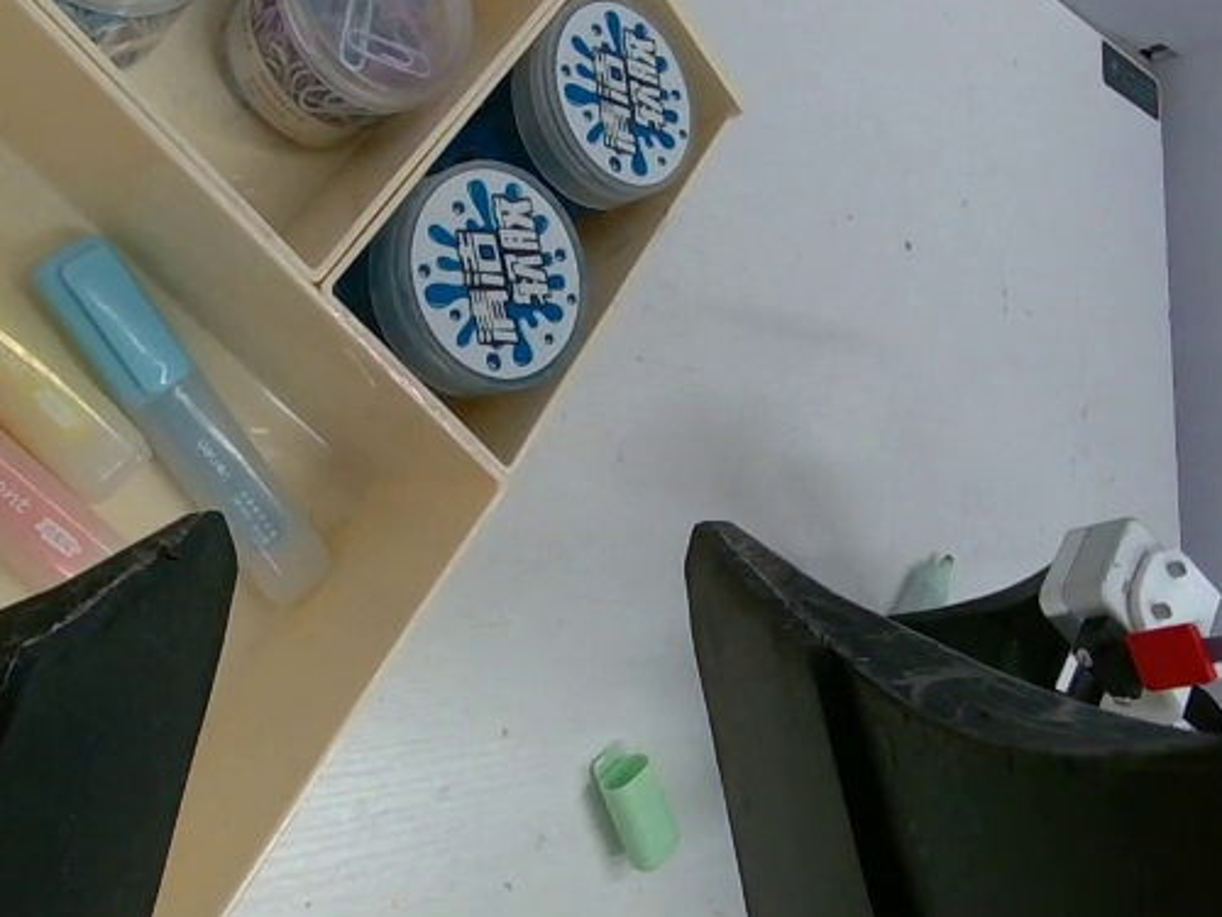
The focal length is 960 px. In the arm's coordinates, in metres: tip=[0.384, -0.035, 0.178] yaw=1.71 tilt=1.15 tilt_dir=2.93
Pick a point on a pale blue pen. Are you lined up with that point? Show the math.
Pale blue pen: at (94, 294)
Where the gripper would land, going straight down: (139, 551)
Error right in the picture ~ -0.022 m
Error up in the picture ~ 0.066 m
Picture right, in the arm's axes = (cos(yaw), sin(yaw)) = (cos(1.71), sin(1.71)) = (-0.139, 0.990)
Picture up, in the arm's axes = (-sin(yaw), cos(yaw)) = (-0.990, -0.139)
Move = error right * picture right + error up * picture up = -0.022 * (-0.139, 0.990) + 0.066 * (-0.990, -0.139) = (-0.062, -0.031) m
Target = tip + move = (0.384, -0.035) + (-0.062, -0.031) = (0.322, -0.066) m
Length of the move = sqrt((-0.062)**2 + (-0.031)**2) = 0.069 m
Lined up (within 0.02 m)? 0.069 >= 0.02, so no
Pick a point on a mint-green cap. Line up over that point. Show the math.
Mint-green cap: at (631, 788)
Where the gripper would land, going straight down: (139, 551)
Error right in the picture ~ 0.185 m
Error up in the picture ~ -0.087 m
Picture right, in the arm's axes = (cos(yaw), sin(yaw)) = (cos(1.71), sin(1.71)) = (-0.139, 0.990)
Picture up, in the arm's axes = (-sin(yaw), cos(yaw)) = (-0.990, -0.139)
Move = error right * picture right + error up * picture up = 0.185 * (-0.139, 0.990) + (-0.087) * (-0.990, -0.139) = (0.060, 0.195) m
Target = tip + move = (0.384, -0.035) + (0.060, 0.195) = (0.444, 0.160) m
Length of the move = sqrt(0.060**2 + 0.195**2) = 0.204 m
Lined up before the move (within 0.02 m)? 0.204 >= 0.02, so no
